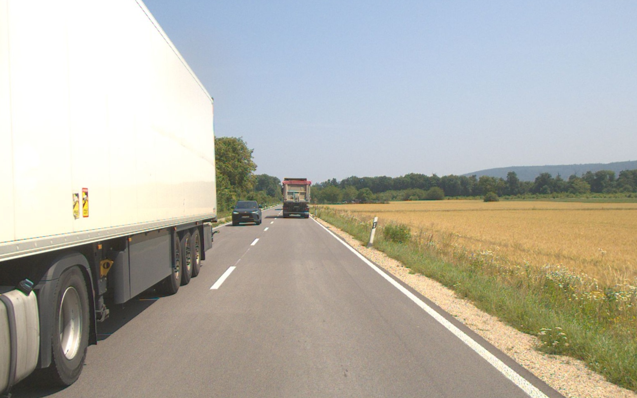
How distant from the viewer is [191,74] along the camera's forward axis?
507 inches

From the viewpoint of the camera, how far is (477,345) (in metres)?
7.30

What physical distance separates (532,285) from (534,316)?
347 centimetres

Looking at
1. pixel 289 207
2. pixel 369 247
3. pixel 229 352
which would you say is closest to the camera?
pixel 229 352

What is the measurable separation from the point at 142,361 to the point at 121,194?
69.8 inches

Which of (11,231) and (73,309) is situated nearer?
(11,231)

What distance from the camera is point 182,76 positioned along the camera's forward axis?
458 inches

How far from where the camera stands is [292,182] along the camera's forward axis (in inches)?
2439

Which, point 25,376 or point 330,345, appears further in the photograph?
point 330,345

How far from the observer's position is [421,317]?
9041 mm

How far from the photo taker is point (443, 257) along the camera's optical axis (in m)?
18.1

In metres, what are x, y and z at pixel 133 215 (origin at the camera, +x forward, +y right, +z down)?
(7.62, -2.13, 0.19)

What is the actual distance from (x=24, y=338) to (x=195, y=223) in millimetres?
8586

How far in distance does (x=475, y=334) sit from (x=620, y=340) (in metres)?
1.68

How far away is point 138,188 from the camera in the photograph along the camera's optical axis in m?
7.88

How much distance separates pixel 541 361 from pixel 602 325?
1.69 metres

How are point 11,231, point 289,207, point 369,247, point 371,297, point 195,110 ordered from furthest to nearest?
1. point 289,207
2. point 369,247
3. point 195,110
4. point 371,297
5. point 11,231

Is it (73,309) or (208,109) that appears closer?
(73,309)

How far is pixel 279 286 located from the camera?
1226 cm

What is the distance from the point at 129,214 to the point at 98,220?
1143 millimetres

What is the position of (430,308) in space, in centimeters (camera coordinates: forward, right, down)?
(971, 163, 152)

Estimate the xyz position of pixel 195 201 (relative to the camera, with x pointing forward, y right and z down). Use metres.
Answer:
(12.84, -2.38, 0.04)

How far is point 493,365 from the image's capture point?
6471 millimetres
